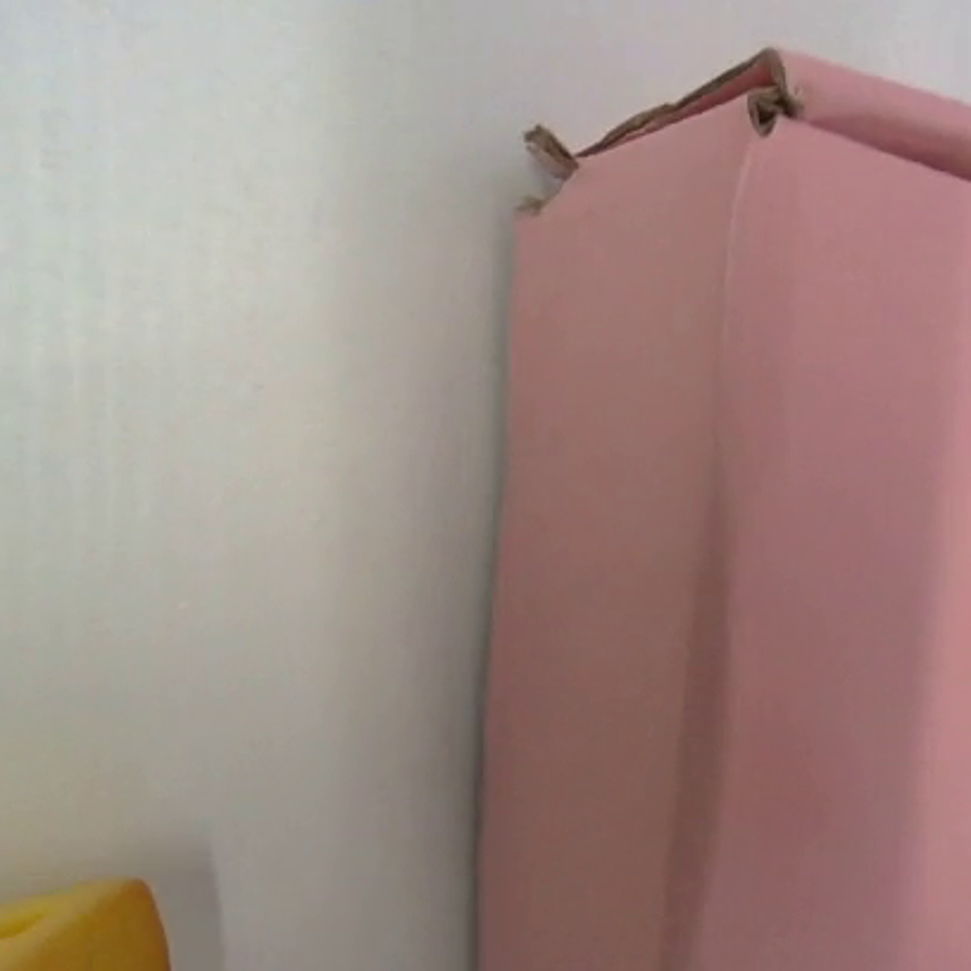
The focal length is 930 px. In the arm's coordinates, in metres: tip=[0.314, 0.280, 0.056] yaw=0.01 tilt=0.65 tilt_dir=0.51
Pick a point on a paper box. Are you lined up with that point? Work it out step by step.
Paper box: pixel (893, 598)
Where the gripper would land if lowered vertically: (621, 923)
Error right in the image ≈ 0.019 m
Error up in the image ≈ 0.033 m
Image right, in the arm's axes = (cos(yaw), sin(yaw)) = (cos(0.01), sin(0.01)) = (1.000, 0.010)
Image up, in the arm's axes = (-sin(yaw), cos(yaw)) = (-0.010, 1.000)
Move = error right × image right + error up × image up = 0.019 × (1.000, 0.010) + 0.033 × (-0.010, 1.000) = (0.019, 0.033) m
New position = tip + move = (0.314, 0.280) + (0.019, 0.033) = (0.333, 0.313) m
Length of the move = √(0.019² + 0.033²) = 0.038 m
Lined up (within 0.02 m)? 0.038 ≥ 0.02, so no
